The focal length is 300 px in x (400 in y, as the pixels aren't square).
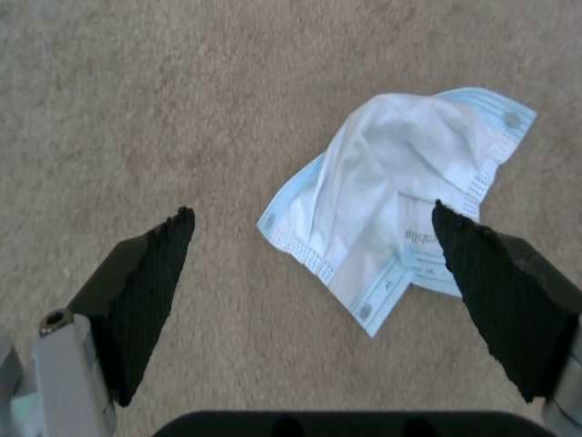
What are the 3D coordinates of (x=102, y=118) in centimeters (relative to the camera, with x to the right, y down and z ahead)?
(-12.7, -4.9, 19.5)

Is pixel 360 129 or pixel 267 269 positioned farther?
pixel 267 269

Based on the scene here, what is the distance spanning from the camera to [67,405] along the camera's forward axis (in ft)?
0.186

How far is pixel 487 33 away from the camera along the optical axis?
18.0 centimetres

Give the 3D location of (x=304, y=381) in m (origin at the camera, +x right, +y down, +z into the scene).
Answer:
(0.007, 0.073, 0.175)

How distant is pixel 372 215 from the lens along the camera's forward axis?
159 mm

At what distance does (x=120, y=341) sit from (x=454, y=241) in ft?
0.369

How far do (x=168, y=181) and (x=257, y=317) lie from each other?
0.285ft

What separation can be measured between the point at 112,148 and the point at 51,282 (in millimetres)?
77

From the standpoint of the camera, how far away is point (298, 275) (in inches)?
7.07

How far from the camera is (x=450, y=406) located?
0.553ft

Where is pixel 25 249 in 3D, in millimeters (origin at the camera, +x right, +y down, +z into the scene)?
(-177, 16, 194)

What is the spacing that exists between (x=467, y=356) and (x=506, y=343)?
0.314ft

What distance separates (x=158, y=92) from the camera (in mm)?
194

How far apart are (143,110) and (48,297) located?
0.111m

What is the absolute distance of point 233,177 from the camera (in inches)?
7.36

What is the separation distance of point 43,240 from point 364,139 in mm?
210

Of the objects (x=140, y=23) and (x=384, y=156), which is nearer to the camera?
(x=384, y=156)

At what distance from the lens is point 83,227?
0.630ft

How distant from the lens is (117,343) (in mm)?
75
